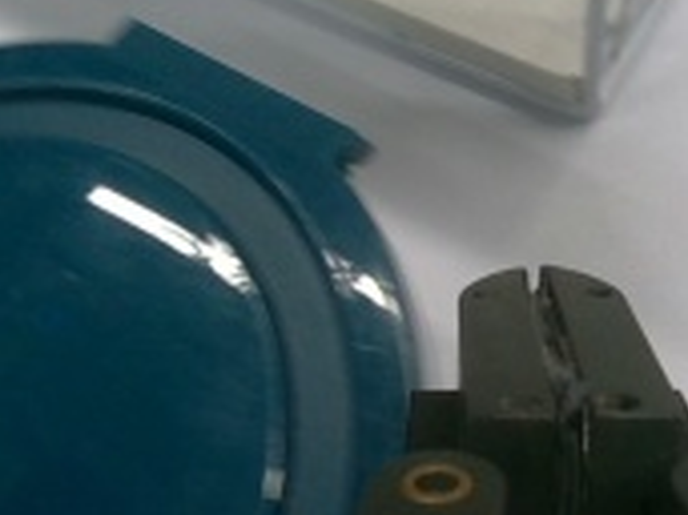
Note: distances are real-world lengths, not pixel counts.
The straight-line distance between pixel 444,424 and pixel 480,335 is 1.4 cm.
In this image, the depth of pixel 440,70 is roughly 22.6 cm.
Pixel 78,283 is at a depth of 14.2 cm.
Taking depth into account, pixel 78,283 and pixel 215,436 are 3.4 cm apart.
